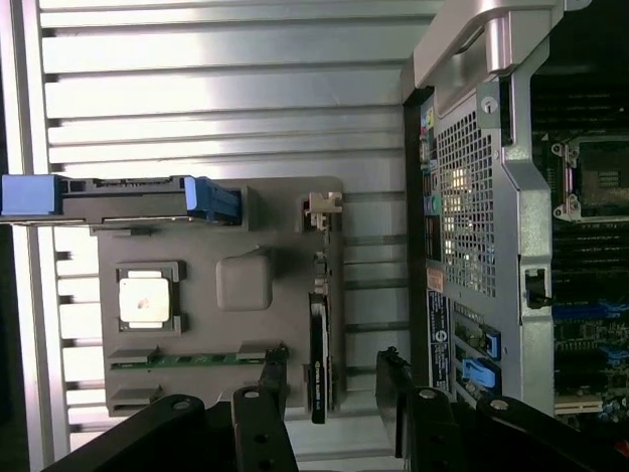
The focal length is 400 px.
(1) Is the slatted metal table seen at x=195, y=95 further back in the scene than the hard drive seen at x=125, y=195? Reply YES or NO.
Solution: YES
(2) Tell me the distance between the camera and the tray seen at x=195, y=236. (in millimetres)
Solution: 353 mm
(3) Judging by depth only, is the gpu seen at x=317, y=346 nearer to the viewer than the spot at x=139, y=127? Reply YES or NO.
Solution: YES
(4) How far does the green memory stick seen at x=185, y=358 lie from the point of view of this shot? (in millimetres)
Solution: 341 mm
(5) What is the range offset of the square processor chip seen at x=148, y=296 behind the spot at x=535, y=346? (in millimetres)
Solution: 140 mm
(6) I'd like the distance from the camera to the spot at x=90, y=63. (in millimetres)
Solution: 357 mm
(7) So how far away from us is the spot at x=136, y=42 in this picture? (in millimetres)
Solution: 357 mm
